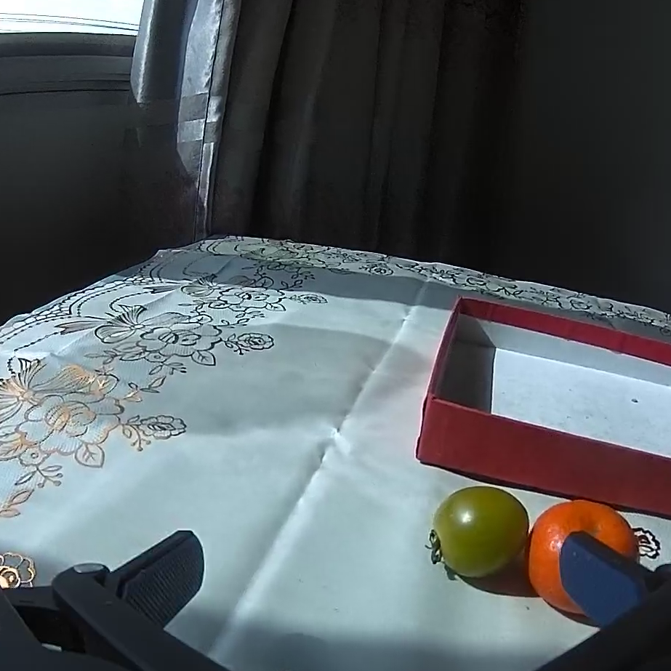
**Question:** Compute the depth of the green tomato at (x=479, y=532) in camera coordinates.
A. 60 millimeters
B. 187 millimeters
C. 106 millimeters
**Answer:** B. 187 millimeters

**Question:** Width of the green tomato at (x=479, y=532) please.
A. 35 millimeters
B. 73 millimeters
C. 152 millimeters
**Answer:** A. 35 millimeters

